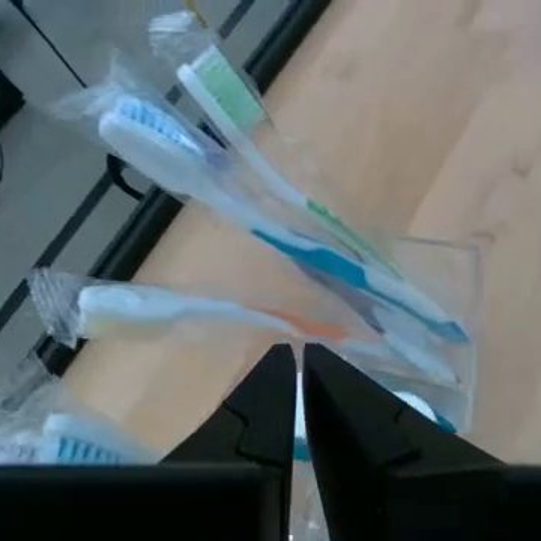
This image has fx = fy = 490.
Question: Left/right offset of the wrapped white-and-orange brush at (x=185, y=313) with respect to the end effector (cm)? Leave out the unit. Positive means left.
Answer: +3.0

Question: Robot, how far forward along the gripper's pointing direction is the wrapped white-and-orange brush at (x=185, y=313) from your fingertips (cm)? Leave out the unit.
Answer: 4.6

